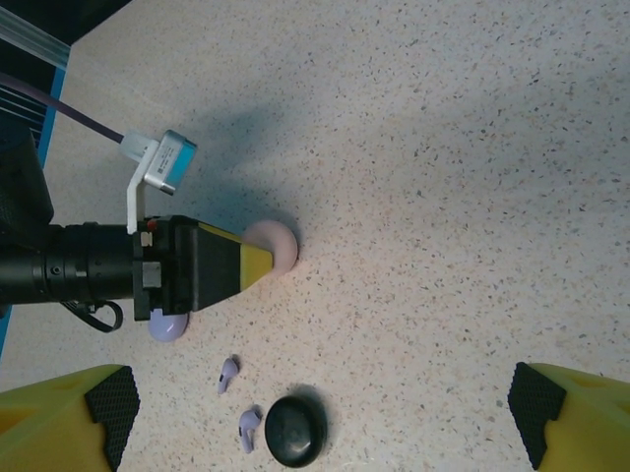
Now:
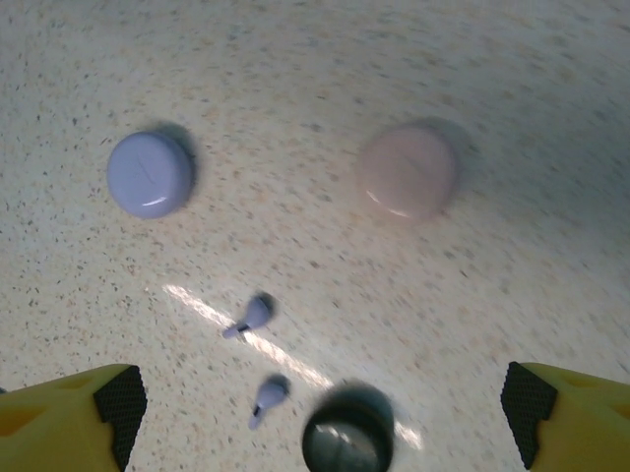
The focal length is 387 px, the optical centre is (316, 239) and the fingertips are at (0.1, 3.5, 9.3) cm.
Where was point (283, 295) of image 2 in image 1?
[242, 350]
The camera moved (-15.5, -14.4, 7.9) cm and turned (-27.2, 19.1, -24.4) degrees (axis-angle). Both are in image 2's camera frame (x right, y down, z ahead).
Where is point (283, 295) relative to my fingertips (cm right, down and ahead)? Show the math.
Same point in image 1: (242, 350)
Lens distortion: small
Without the rotation = (242, 350) rotated by (27.2, -19.1, 24.4) degrees = (90, 91)
Disparity in y = 91 - 295 = -204 px
Pixels from centre = 91 - 239 = -148 px
Depth = (focal length * move down - pixels from centre * move ahead) / disparity = (387 * (-14.4) - (-148) * 7.9) / (-204) = (-5572.8 - (-1169.2)) / (-204) = -4403.6 / (-204) = 21.6 cm
Right of the camera = (x - centre x) * depth / focal length = (283 - 316) * 21.6 / 387 = -1.8 cm
Down from the camera = (y - centre y) * depth / focal length = (295 - 239) * 21.6 / 387 = 3.1 cm
Offset = (right, down, depth) - fingertips = (-1.8, 3.1, 21.6) - (0.1, 3.5, 9.3) = (-1.9, -0.4, 12.3) cm
Is that point where the fingertips would close? no
